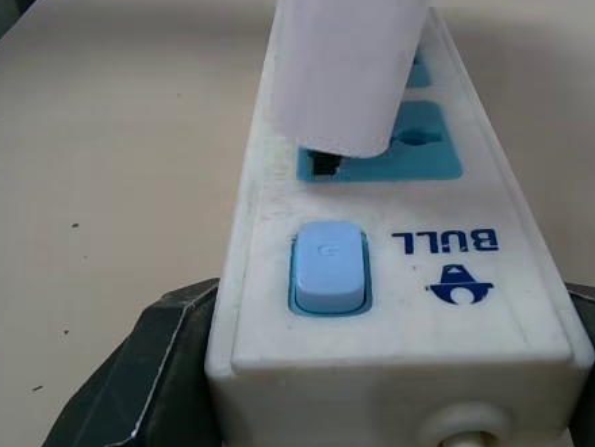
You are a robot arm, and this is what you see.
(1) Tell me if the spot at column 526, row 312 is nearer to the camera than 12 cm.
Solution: Yes
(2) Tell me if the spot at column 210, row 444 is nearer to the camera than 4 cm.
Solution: No
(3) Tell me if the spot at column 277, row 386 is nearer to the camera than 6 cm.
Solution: No
